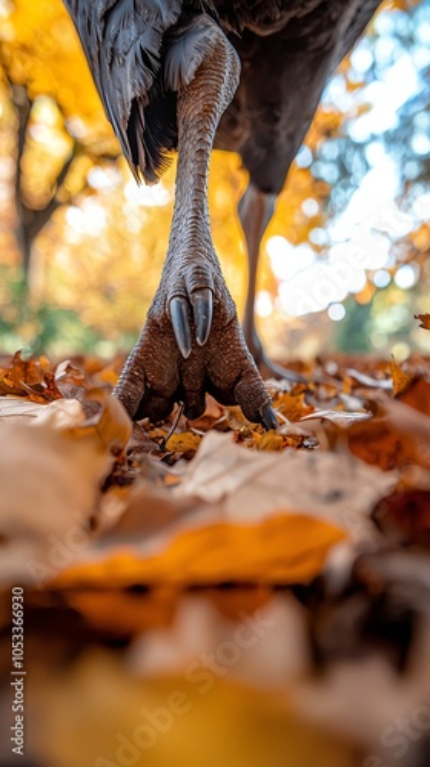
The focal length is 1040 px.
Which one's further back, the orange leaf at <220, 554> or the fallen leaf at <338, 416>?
The fallen leaf

